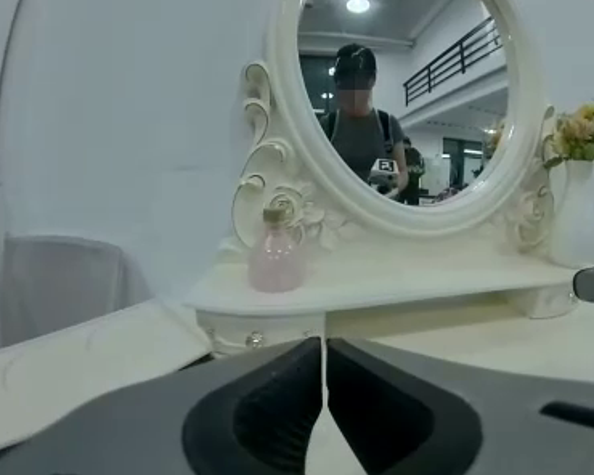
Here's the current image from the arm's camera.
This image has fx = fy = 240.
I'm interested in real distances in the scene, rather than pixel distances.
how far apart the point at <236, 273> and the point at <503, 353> 41.7 cm.
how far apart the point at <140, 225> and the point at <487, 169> 68.3 cm.
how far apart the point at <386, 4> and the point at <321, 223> 469.2 cm.
